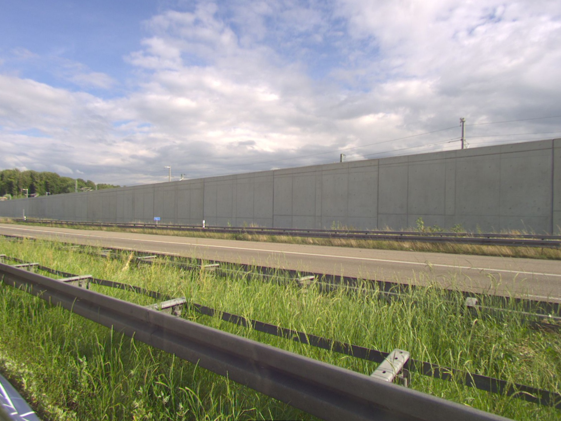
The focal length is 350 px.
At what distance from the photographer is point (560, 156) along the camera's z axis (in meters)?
19.0

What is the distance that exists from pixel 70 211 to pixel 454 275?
6670cm

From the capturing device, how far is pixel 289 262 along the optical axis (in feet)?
41.6

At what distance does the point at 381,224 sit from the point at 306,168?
26.1 ft

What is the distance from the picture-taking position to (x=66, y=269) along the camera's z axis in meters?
6.22

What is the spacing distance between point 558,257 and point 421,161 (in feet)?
36.0

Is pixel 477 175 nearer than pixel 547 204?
No

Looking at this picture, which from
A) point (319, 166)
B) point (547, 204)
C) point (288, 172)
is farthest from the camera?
point (288, 172)

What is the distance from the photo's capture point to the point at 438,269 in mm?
10567

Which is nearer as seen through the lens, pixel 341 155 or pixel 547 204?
pixel 547 204

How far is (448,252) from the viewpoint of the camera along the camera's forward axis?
16.5m

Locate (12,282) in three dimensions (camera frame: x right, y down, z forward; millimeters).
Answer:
(-3816, 990, 4934)

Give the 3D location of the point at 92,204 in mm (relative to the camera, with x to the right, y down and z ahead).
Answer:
(-30171, -934, 55646)

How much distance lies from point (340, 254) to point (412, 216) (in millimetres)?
10846

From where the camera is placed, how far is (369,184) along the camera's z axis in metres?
25.9

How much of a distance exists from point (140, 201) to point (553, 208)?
43260 millimetres

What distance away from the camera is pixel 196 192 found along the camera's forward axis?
38.8 m

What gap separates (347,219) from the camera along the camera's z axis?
1063 inches

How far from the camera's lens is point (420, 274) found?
9.81m

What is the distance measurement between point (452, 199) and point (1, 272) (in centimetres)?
2291

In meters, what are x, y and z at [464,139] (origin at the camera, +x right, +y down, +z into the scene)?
(21.48, -8.04, 41.17)

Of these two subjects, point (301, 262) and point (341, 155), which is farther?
point (341, 155)

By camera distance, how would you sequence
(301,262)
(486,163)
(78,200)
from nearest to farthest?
(301,262), (486,163), (78,200)
